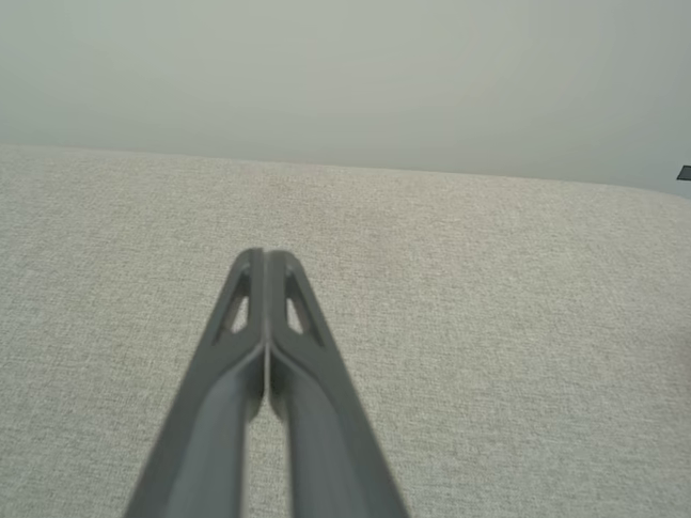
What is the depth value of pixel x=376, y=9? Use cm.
58cm
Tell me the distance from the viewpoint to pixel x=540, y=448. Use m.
0.27m
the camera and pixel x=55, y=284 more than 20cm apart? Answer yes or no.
yes
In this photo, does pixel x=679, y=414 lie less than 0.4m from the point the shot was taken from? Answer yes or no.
yes
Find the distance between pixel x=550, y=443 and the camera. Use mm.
271mm
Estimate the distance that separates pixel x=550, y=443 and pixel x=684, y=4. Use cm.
53cm
